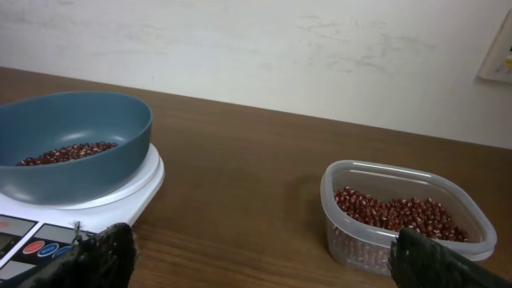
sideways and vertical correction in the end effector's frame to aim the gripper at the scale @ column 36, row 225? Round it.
Left by 23 centimetres / down by 12 centimetres.
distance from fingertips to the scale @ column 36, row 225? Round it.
Around 29 centimetres.
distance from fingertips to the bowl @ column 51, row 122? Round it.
Around 37 centimetres.
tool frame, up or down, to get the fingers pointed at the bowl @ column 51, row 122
Down.
